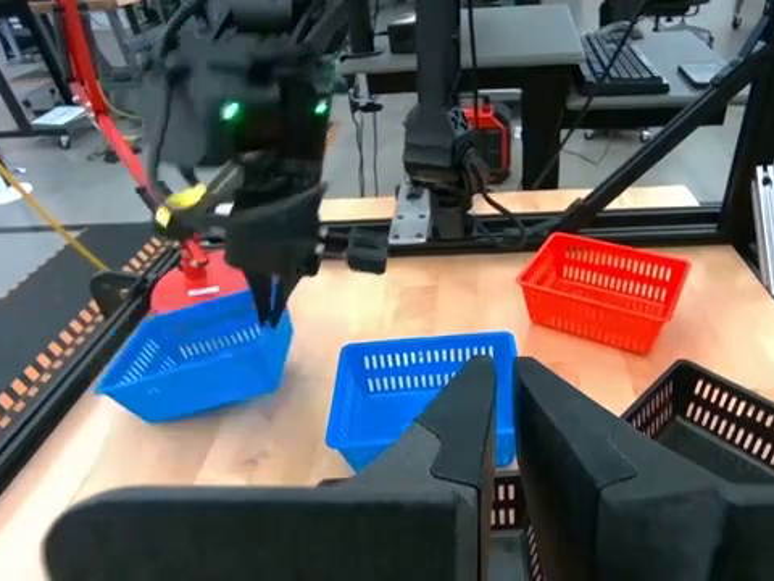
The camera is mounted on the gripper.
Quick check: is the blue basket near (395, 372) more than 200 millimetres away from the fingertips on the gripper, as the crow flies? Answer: Yes.
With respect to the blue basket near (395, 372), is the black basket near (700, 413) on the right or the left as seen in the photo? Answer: Right.
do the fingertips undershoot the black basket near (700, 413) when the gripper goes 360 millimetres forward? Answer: No.
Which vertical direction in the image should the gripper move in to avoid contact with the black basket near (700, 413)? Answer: Up.
